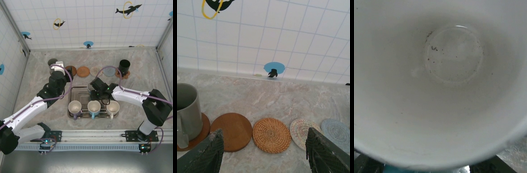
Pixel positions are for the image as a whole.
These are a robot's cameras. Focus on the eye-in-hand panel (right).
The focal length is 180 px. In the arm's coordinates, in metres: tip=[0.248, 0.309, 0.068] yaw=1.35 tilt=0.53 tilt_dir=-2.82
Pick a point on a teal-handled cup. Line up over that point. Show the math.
Teal-handled cup: pixel (435, 66)
Going straight down, the gripper lands at: (426, 148)
Error right in the picture ≈ -0.008 m (measured in the arm's xy plane; from this camera angle, the point appears right of the landing spot)
Error up in the picture ≈ 0.049 m
Picture right, in the arm's axes = (cos(yaw), sin(yaw)) = (cos(1.35), sin(1.35)) = (0.219, 0.976)
Picture up, in the arm's axes = (-sin(yaw), cos(yaw)) = (-0.976, 0.219)
Move = error right * picture right + error up * picture up = -0.008 * (0.219, 0.976) + 0.049 * (-0.976, 0.219) = (-0.050, 0.003) m
Target = tip + move = (0.248, 0.309) + (-0.050, 0.003) = (0.198, 0.312) m
Distance to move = sqrt((-0.050)^2 + 0.003^2) = 0.050 m
Lined up to begin with (within 0.02 m)? 0.050 >= 0.02, so no
